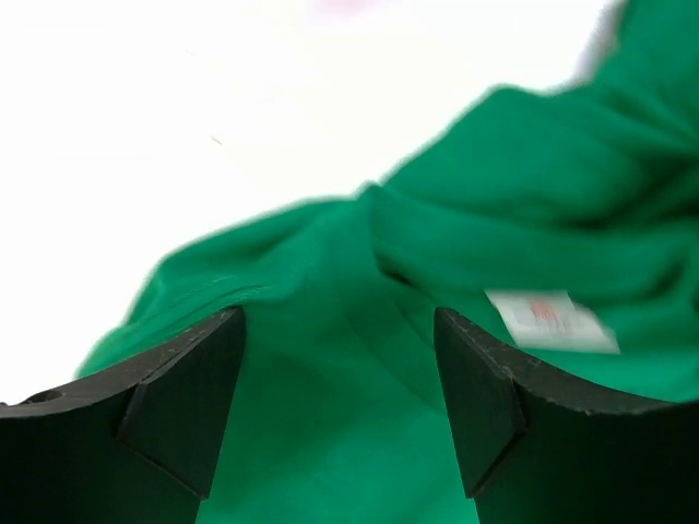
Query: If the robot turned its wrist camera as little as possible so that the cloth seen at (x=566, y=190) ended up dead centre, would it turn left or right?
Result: right
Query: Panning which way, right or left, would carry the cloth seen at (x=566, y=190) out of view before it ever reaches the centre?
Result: left
